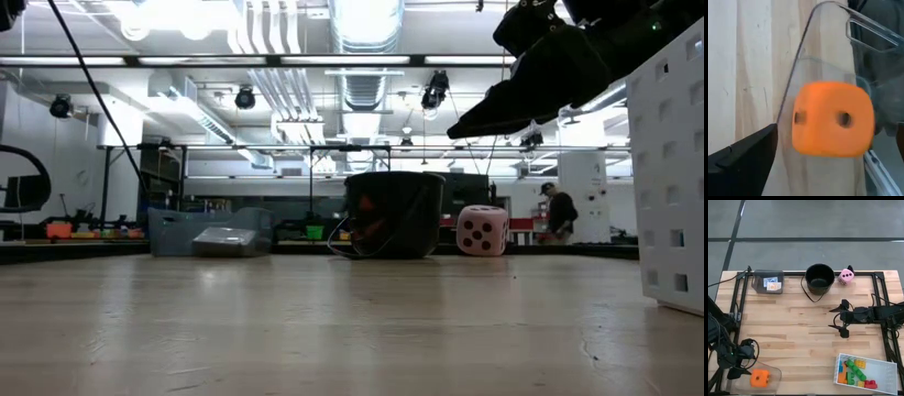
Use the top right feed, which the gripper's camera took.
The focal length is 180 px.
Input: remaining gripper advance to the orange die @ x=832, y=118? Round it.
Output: About 7 cm
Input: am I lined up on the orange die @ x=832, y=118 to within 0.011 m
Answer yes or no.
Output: No
